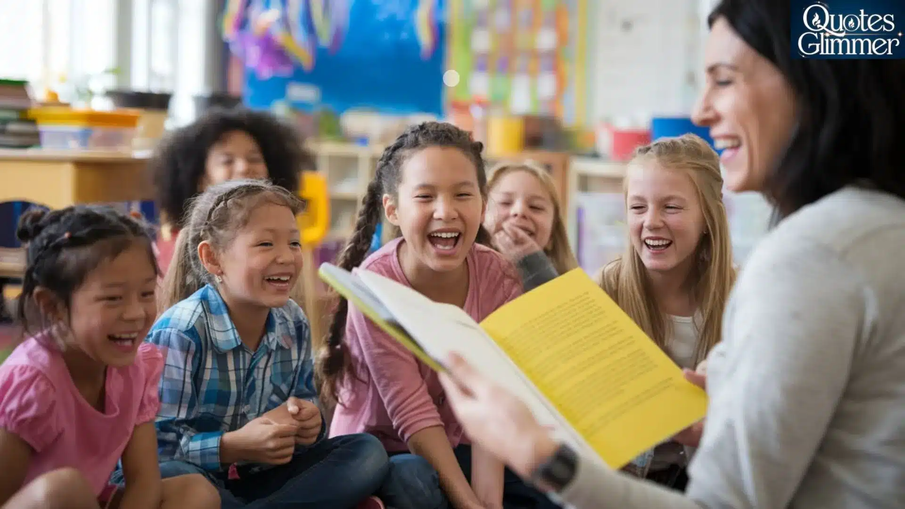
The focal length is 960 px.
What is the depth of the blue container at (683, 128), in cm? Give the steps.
Endpoints: (649, 127), (709, 133)
True size ≈ 20.1 cm
Apparent size = √((709 − 649)² + (133 − 127)²) = 60 px
Depth = focal length × true size / apparent size = 960 × 20.1 / 60 = 321.6 cm
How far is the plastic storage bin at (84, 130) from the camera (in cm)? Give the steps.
Endpoints: (29, 114), (139, 116)
True size ≈ 31.3 cm
Apparent size = √((139 − 29)² + (116 − 114)²) = 110 px
Depth = focal length × true size / apparent size = 960 × 31.3 / 110 = 273.2 cm
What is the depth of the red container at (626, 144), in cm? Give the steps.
Endpoints: (597, 140), (650, 140)
True size ≈ 25.9 cm
Apparent size = 650 − 597 = 53 px
Depth = focal length × true size / apparent size = 960 × 25.9 / 53 = 469.1 cm
